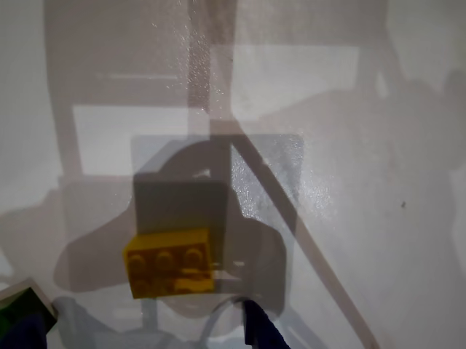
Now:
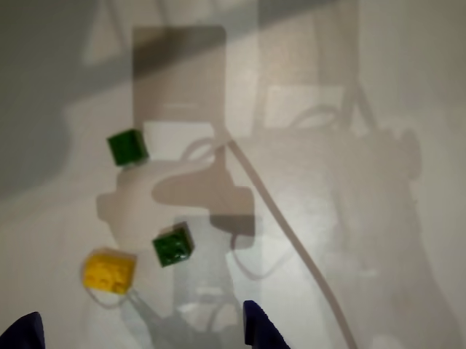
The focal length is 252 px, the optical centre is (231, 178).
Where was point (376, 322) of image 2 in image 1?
out of view
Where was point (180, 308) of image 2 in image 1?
out of view
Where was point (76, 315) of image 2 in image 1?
out of view
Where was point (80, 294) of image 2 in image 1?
out of view
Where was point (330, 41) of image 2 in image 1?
out of view
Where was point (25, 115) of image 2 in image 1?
out of view
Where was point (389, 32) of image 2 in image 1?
out of view
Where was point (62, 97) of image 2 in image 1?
out of view
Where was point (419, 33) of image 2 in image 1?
out of view
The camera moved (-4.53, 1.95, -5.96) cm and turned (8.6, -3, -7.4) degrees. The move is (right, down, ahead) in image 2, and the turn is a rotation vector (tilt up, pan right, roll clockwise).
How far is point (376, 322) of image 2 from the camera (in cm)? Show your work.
Match in image 1: out of view, so can't triangulate
Depth ≈ 14.0 cm
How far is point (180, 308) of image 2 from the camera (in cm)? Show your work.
Match in image 1: out of view, so can't triangulate
Depth ≈ 15.3 cm
